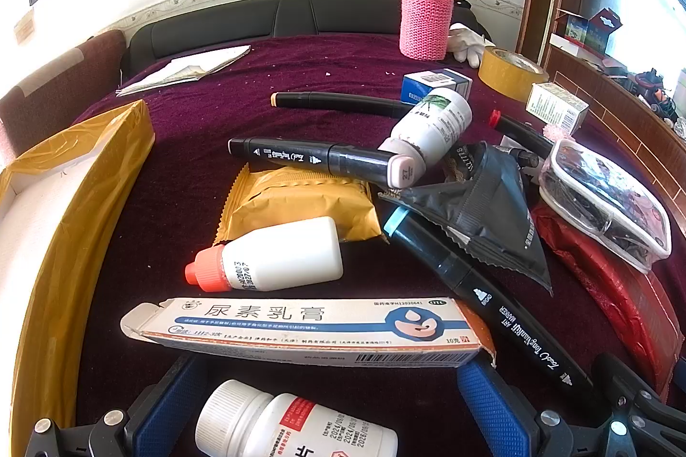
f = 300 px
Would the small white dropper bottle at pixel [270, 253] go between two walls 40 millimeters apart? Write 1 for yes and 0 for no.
1
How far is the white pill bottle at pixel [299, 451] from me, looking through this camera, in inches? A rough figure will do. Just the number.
3
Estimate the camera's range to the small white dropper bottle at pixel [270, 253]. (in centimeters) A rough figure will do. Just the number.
11
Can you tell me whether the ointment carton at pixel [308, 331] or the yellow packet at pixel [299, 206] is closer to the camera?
ointment carton
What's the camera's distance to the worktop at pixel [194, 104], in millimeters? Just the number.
262
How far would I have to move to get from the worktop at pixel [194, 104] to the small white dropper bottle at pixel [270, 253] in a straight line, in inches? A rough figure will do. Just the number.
10
